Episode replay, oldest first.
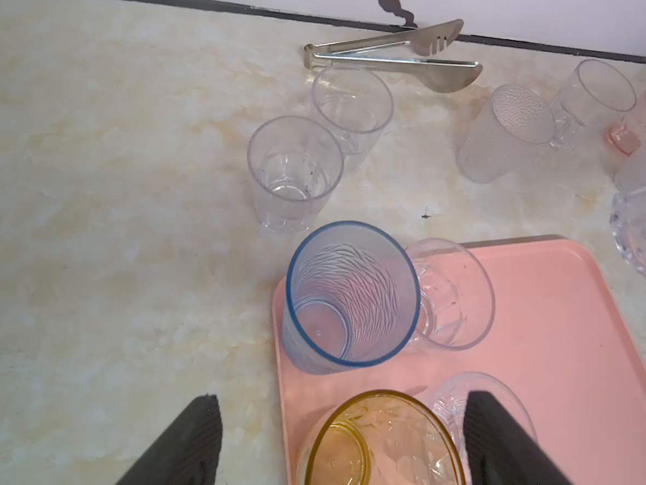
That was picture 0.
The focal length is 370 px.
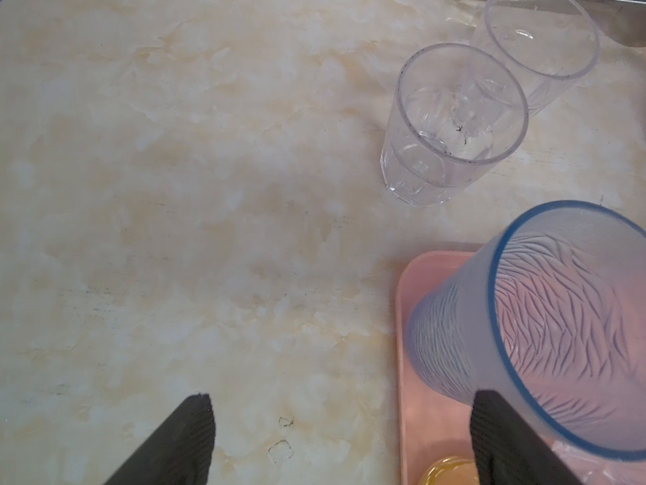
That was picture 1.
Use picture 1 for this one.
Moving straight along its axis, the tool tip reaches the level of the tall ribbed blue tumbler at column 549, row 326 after 0.093 m.
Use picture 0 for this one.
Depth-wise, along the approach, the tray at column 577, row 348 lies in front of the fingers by 0.222 m.
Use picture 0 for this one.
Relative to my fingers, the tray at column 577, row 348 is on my right.
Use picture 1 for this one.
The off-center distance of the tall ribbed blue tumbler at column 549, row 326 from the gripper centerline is 0.119 m right.
